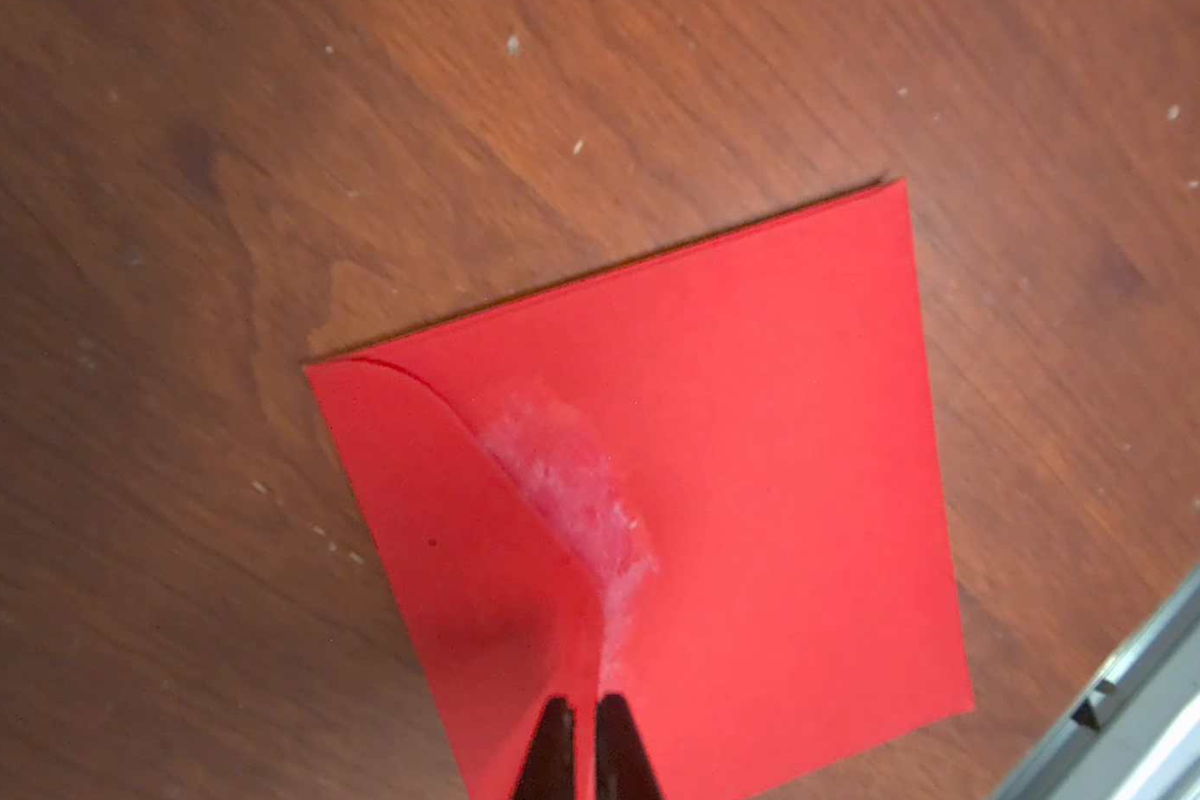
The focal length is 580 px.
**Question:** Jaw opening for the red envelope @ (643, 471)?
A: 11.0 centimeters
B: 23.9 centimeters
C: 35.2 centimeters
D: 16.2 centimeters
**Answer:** A

